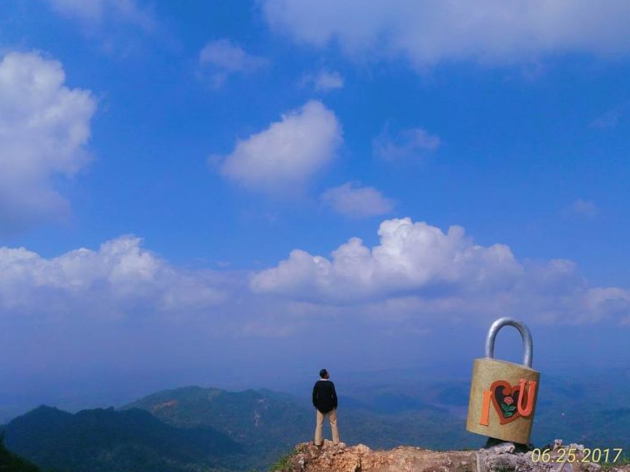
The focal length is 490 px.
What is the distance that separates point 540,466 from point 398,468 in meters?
3.90

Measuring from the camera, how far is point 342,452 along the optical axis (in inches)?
590

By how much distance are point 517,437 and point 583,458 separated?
74.9 inches

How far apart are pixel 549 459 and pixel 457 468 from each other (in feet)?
9.09

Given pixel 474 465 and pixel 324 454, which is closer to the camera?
pixel 474 465

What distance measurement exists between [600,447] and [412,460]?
5.37m

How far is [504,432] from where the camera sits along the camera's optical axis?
49.5 feet

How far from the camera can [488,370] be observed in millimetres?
15230

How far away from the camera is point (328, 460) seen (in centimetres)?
1470

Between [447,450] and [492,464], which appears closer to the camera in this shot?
[492,464]

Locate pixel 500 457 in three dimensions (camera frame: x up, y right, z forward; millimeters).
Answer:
(-6151, 5136, 13581)

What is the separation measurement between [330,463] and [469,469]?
3981mm

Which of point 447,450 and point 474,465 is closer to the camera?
point 474,465

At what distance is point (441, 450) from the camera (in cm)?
1662

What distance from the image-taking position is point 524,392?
49.6 feet

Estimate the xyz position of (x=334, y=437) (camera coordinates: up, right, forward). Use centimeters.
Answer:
(-642, 60, 1559)

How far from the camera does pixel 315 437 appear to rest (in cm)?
1564

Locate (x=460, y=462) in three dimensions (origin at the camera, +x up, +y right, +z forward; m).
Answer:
(-6.31, 4.04, 13.61)

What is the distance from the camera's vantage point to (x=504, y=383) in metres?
15.1

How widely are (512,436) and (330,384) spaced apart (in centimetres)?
578

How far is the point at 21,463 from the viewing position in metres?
43.7
